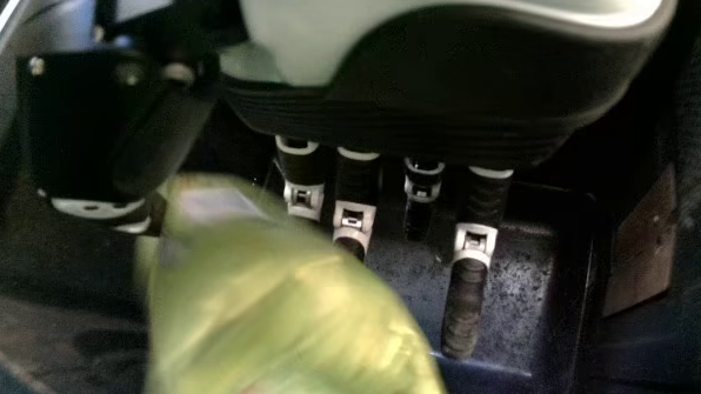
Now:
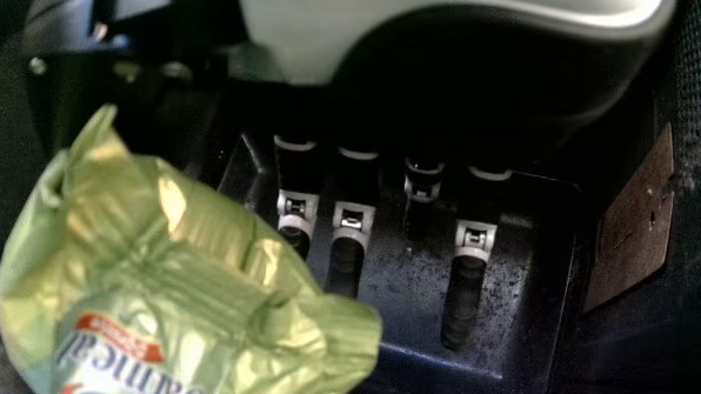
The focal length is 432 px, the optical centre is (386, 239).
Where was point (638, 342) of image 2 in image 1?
[648, 350]
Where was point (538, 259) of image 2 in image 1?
[558, 265]
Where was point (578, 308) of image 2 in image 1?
[597, 312]
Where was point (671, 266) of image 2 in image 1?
[672, 290]
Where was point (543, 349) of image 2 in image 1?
[567, 348]
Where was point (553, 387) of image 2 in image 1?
[578, 382]
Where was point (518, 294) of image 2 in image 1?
[541, 298]
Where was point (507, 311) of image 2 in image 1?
[532, 313]
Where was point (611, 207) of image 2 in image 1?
[623, 223]
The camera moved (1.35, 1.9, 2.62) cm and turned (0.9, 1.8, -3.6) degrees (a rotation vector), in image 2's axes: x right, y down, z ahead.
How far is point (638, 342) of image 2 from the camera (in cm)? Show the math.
Same point in image 1: (648, 350)
Lens distortion: too large to triangulate
Depth: about 12.5 cm
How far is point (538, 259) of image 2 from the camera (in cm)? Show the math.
Same point in image 1: (558, 265)
Lens distortion: too large to triangulate
Depth: about 29.6 cm
